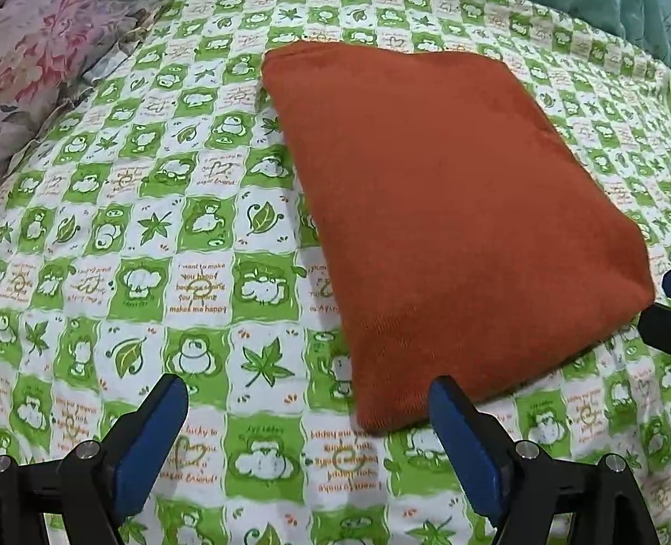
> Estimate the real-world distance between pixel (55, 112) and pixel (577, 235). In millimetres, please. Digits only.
535
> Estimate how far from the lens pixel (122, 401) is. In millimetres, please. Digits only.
162
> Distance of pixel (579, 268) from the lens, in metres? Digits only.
0.20
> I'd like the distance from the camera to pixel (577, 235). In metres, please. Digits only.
0.21
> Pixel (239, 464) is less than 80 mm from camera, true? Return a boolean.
False
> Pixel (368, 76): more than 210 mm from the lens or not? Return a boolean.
True
